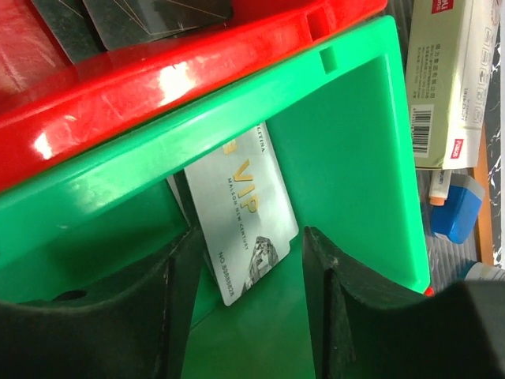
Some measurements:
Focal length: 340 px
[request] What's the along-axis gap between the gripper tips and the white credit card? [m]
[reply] About 0.030 m
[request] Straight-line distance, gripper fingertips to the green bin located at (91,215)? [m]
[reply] About 0.091 m
